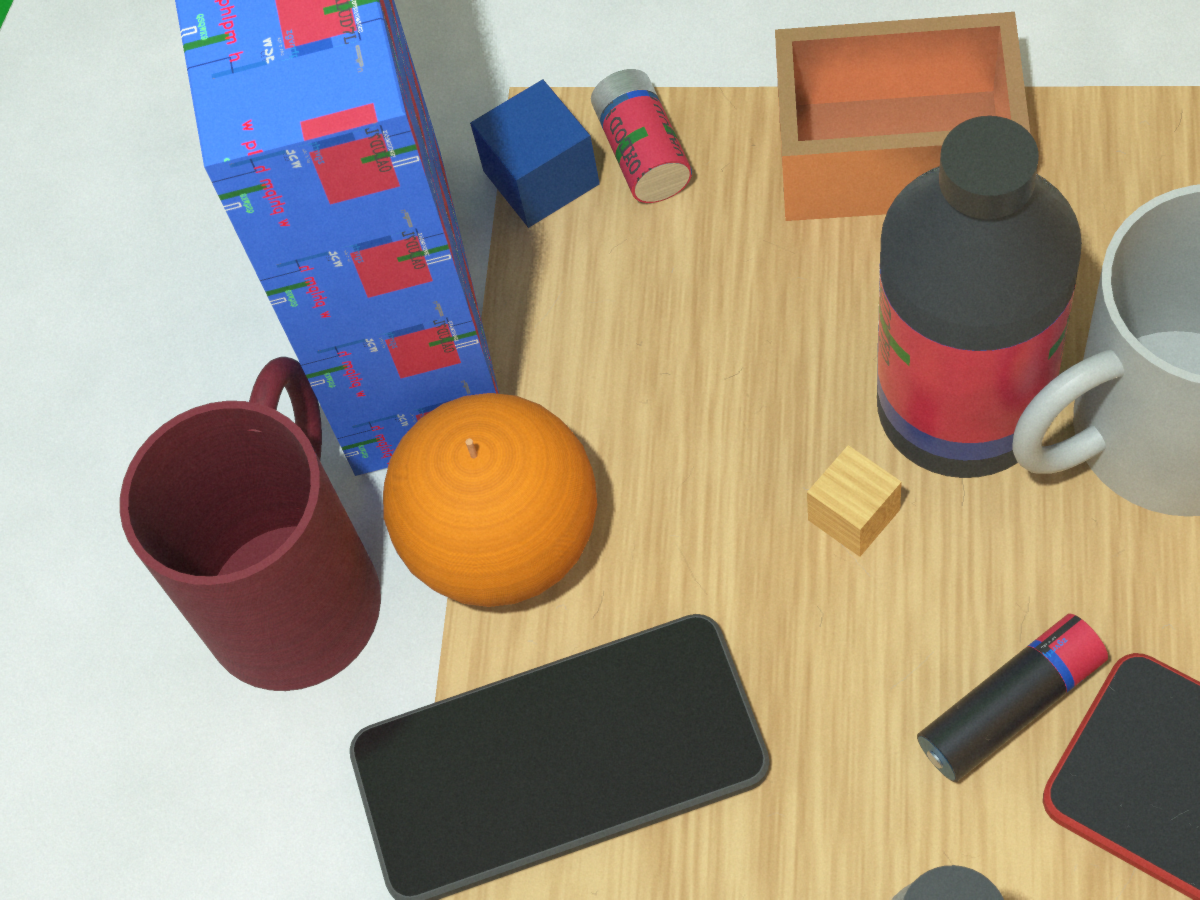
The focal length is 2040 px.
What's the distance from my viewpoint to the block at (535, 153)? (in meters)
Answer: 0.806
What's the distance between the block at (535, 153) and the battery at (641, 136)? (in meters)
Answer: 0.044
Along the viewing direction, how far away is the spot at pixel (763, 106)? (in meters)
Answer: 0.847
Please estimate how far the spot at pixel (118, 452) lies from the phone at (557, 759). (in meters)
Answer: 0.223
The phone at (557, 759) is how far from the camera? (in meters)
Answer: 0.720
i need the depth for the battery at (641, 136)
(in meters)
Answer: 0.816
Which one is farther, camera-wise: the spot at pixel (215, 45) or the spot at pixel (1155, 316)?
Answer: spot at pixel (1155, 316)
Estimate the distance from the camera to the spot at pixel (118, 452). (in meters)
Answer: 0.807
